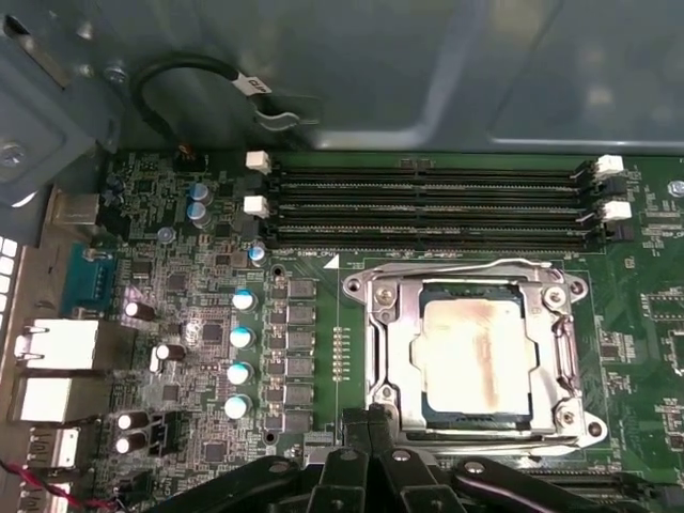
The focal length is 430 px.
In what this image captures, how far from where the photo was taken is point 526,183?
18.8 centimetres

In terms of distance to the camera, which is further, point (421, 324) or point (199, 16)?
point (421, 324)

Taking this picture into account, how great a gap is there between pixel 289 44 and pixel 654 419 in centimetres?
19.5

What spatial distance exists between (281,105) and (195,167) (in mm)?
52

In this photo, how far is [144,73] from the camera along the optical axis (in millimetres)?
140

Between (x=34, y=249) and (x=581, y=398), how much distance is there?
0.21 meters

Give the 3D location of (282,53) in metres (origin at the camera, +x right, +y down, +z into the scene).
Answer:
(-0.019, -0.069, 0.141)

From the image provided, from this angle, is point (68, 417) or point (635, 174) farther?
point (635, 174)

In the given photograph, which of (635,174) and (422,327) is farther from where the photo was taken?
(635,174)

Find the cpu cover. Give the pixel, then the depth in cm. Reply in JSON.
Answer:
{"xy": [398, 353], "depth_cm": 16.6}

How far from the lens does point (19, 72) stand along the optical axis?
0.364 feet

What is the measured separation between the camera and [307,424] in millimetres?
161

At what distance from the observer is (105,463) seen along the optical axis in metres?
0.16

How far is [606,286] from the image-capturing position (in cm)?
17.8

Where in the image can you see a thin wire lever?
[461,267]

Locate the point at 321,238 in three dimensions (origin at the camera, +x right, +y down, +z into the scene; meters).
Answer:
(-0.008, -0.009, 0.181)

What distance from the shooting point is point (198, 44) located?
5.35 inches

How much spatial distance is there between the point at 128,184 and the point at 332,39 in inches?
4.49

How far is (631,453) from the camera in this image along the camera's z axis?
162mm
